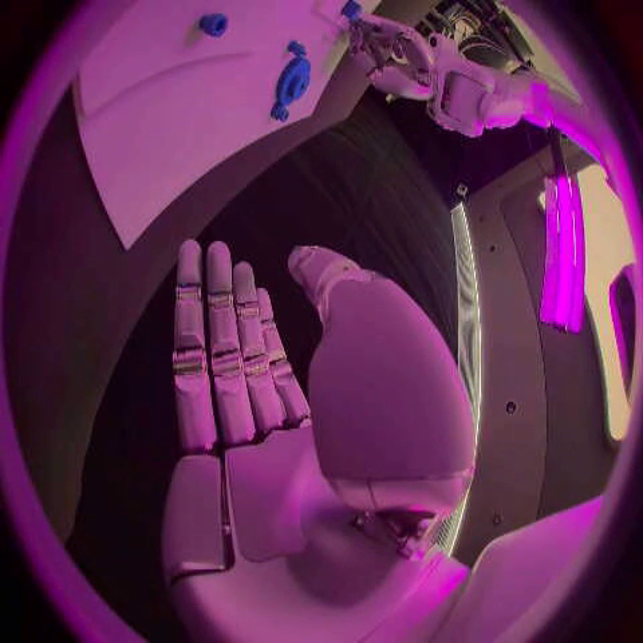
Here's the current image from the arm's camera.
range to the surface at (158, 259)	0.187m
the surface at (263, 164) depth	0.309m
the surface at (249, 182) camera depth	0.293m
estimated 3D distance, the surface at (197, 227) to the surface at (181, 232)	0.028m
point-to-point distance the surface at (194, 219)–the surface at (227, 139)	0.114m
